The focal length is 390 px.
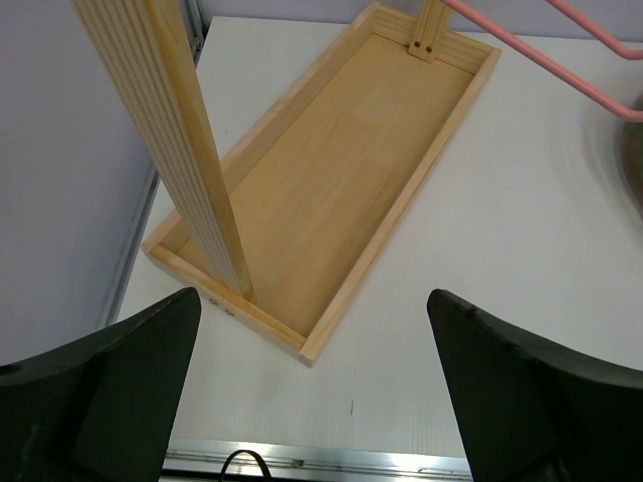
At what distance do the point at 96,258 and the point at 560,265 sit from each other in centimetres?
59.8

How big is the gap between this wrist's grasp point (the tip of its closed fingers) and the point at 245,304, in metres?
0.29

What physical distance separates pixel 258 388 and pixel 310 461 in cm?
9.4

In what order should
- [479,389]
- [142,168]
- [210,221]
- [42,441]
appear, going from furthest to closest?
[142,168] → [210,221] → [479,389] → [42,441]

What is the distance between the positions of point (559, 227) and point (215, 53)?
2.036 ft

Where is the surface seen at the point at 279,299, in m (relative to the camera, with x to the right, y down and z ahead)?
(-0.053, 0.067, 0.476)

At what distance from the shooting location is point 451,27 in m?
0.73

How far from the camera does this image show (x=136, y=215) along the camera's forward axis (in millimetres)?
555

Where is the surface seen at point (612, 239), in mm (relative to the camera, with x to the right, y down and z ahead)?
(395, -7, 528)

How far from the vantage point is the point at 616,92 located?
0.66m

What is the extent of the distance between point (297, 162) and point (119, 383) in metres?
0.51

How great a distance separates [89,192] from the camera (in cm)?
46.8

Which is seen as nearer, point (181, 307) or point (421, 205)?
point (181, 307)

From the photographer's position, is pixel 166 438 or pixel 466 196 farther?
pixel 466 196

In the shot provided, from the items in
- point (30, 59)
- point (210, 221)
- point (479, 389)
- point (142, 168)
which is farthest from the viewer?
point (142, 168)

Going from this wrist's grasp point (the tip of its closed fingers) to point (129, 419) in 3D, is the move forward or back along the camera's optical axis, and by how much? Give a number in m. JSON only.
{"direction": "back", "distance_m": 0.057}

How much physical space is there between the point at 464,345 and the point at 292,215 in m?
0.43

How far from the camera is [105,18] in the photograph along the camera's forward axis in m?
0.15

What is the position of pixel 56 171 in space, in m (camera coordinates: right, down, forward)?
(-0.282, -0.078, 0.409)

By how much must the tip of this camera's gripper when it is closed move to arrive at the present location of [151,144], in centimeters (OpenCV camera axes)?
(-9.8, -7.8, 7.7)

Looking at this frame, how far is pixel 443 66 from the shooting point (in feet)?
2.20

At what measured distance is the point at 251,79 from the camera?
65.5 centimetres

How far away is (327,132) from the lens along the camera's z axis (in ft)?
1.96

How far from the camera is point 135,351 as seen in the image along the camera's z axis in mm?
95

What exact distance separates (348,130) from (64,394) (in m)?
0.57

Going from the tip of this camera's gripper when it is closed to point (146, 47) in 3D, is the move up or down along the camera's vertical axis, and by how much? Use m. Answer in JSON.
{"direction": "up", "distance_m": 0.096}

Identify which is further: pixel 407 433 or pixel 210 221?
pixel 407 433
